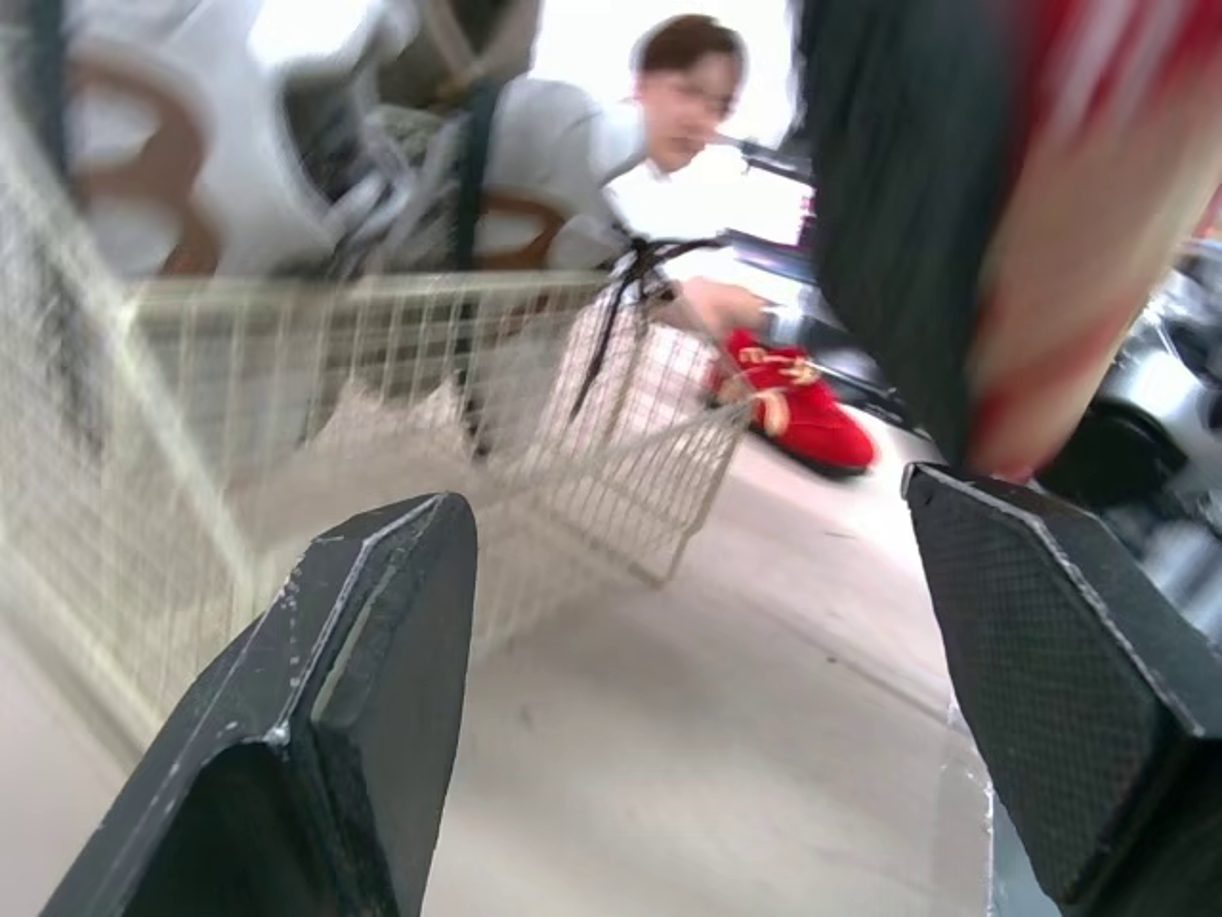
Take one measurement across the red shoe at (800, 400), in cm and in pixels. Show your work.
Physical size ≈ 7.1 cm
Endpoints: (771, 444), (818, 374)
Size in pixels = √((818 - 771)² + (444 - 374)²) = 84 px
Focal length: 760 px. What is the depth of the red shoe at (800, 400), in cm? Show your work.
Depth = focal length · physical size / size in pixels = 760 · 7.1 / 84 = 64.2 cm
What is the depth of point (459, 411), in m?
0.332
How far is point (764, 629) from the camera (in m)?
0.385
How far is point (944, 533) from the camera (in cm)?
9.3
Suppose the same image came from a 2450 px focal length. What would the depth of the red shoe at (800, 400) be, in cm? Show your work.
Depth = focal length · physical size / size in pixels = 2450 · 7.1 / 84 = 207.1 cm
